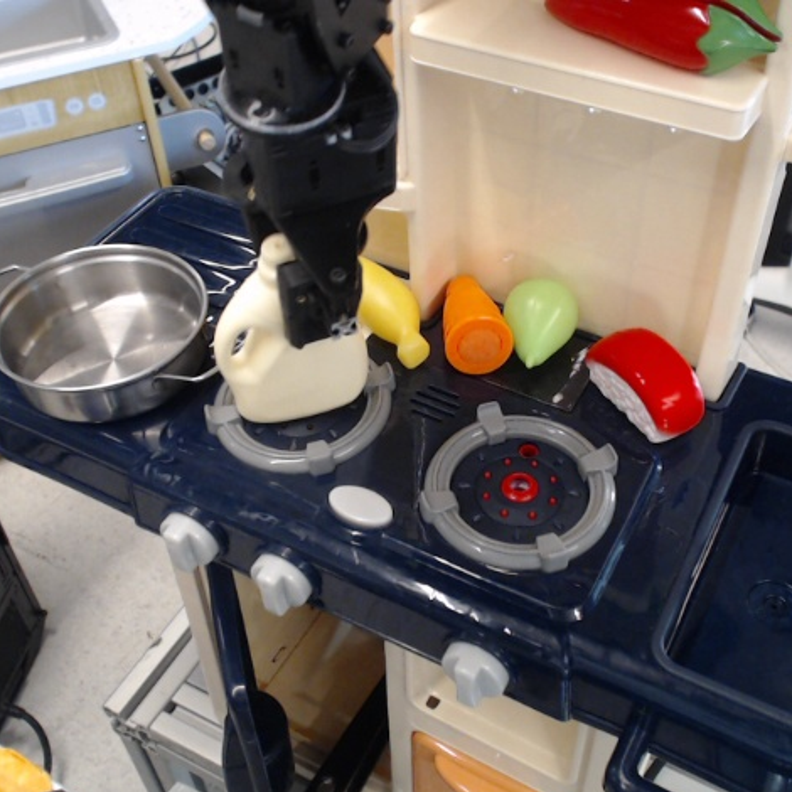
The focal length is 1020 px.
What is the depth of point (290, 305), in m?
0.370
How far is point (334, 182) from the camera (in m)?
0.356
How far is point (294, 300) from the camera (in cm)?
36.7
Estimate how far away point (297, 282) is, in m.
0.362
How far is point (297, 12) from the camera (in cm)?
29.5
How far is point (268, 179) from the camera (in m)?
0.343
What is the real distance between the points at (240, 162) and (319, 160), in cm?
5.9
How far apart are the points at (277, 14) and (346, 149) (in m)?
0.058
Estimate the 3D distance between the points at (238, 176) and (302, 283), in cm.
5.9
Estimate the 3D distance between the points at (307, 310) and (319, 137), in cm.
6.7
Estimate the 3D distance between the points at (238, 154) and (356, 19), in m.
0.102
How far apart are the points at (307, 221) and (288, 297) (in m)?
0.028
